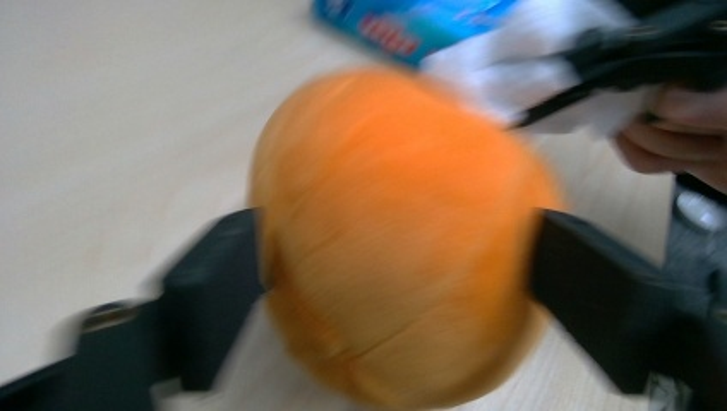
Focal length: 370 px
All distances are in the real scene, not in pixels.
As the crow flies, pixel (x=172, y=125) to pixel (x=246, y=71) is 85 millimeters.
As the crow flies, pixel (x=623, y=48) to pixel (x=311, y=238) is 116 millimeters.
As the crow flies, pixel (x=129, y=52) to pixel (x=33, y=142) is 112 millimeters.
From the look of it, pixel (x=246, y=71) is 298 millimeters from the camera.
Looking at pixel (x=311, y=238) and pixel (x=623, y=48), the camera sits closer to pixel (x=311, y=238).
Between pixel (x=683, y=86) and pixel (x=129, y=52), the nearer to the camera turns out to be pixel (x=683, y=86).
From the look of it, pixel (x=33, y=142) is 213 millimeters from the camera.
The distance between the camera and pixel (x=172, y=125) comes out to 242 millimeters.
